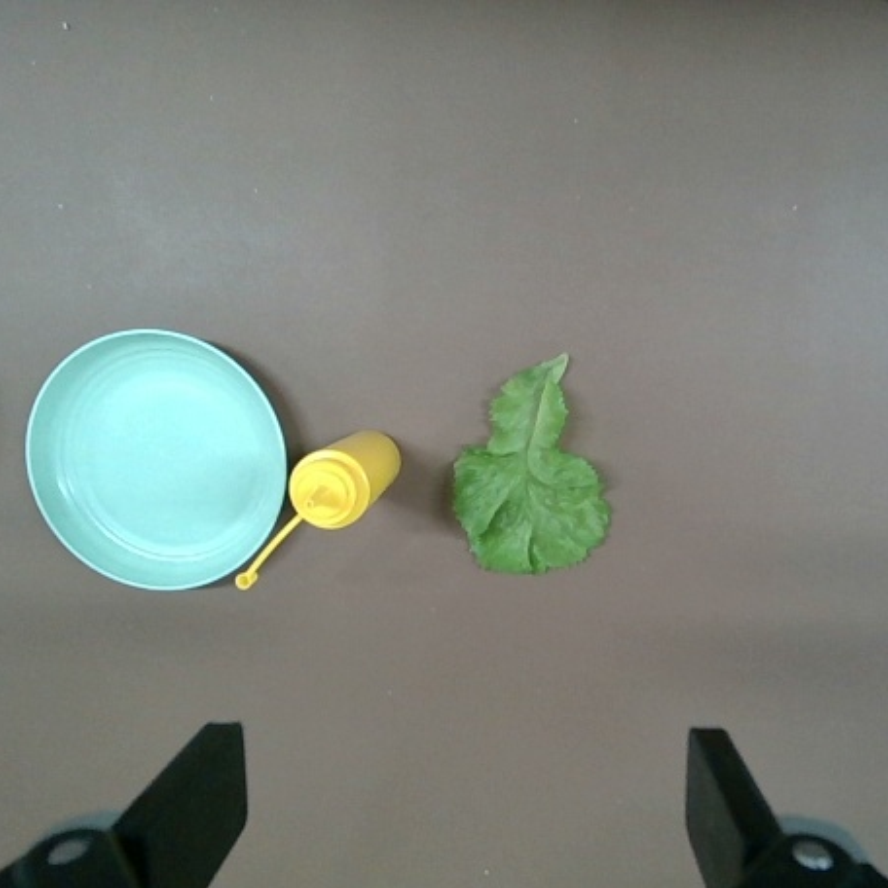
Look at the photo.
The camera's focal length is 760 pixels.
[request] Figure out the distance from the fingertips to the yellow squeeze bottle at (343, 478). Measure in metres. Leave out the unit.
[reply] 0.291
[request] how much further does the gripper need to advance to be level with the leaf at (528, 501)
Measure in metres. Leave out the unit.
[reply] 0.412
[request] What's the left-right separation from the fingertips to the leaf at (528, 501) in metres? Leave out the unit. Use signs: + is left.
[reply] -0.019
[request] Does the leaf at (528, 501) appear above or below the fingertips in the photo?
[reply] above
